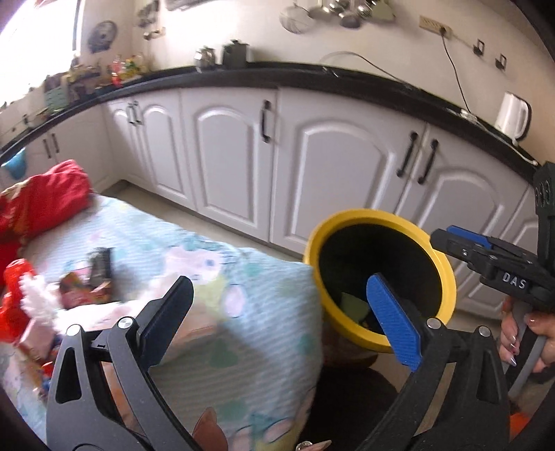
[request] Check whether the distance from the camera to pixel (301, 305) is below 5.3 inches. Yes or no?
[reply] No.
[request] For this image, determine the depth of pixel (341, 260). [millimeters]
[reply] Pixel (341, 260) sits about 436 millimeters away.
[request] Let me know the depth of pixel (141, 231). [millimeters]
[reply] 248 millimeters.
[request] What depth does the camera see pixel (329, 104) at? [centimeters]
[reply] It's about 46.4 centimeters away.
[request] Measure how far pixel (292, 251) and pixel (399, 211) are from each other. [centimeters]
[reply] Around 46.9 centimeters, point to point.
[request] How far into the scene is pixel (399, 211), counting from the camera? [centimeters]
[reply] Looks like 54.1 centimeters.
